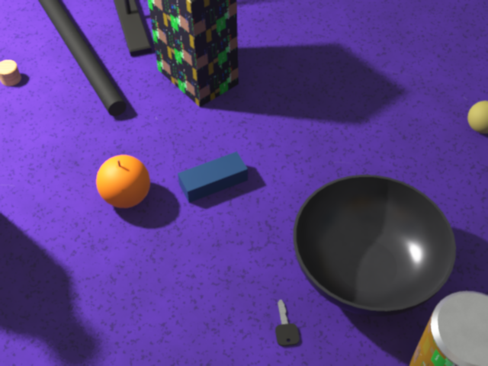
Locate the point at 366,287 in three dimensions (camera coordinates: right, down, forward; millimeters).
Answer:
(128, 109, 708)

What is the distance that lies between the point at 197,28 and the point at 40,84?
0.255 meters

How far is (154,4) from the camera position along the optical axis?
817mm

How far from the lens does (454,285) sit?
28.10 inches

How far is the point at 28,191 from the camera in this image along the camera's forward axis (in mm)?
795

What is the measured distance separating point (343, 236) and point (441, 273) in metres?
0.114

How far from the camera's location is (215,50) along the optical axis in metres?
0.823

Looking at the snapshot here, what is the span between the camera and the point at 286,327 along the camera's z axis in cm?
68.3

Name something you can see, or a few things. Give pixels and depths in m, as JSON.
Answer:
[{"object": "key", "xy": [286, 329], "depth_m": 0.682}, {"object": "block", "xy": [213, 177], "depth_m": 0.777}]

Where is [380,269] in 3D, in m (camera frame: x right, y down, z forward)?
(0.145, 0.092, 0.722)

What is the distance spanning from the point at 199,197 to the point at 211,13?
212 millimetres

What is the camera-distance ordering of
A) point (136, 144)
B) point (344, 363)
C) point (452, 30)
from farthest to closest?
1. point (452, 30)
2. point (136, 144)
3. point (344, 363)

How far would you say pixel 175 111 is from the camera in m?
0.870

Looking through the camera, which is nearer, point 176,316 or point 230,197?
point 176,316

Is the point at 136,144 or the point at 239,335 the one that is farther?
the point at 136,144

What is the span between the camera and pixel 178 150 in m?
0.830

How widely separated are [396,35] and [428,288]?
419 millimetres

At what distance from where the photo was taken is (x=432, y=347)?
0.571 meters
